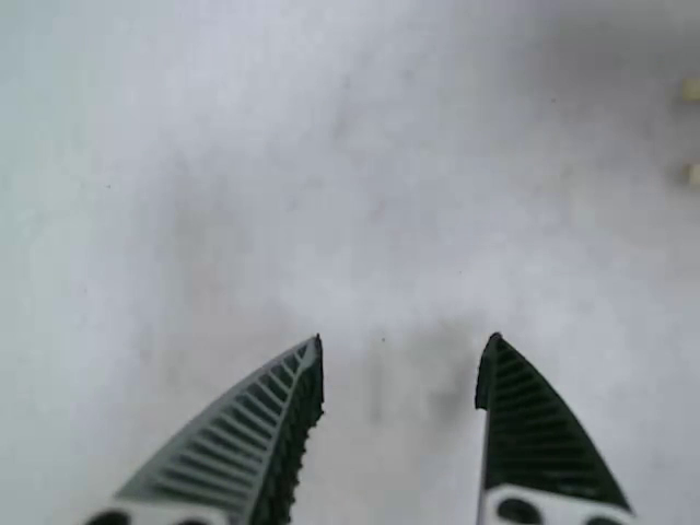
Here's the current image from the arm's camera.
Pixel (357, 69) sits 15.7 centimetres from the camera.
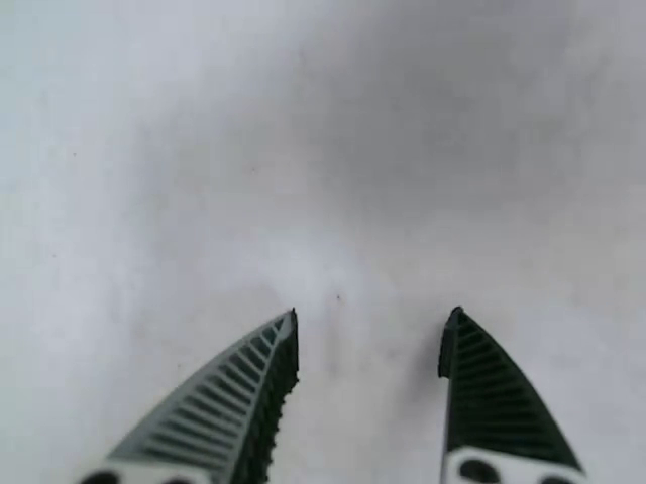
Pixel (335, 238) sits 15.9 centimetres from the camera.
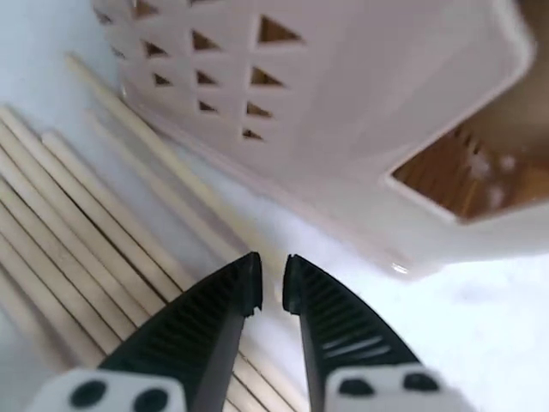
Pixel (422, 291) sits 15.4 centimetres from the camera.
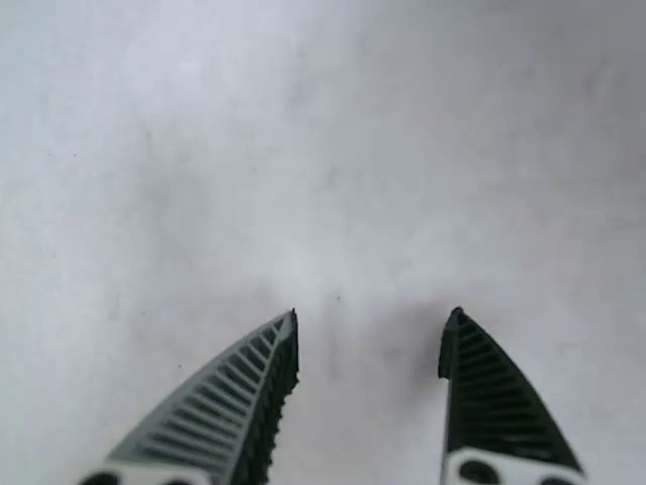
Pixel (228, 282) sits 15.2 centimetres from the camera.
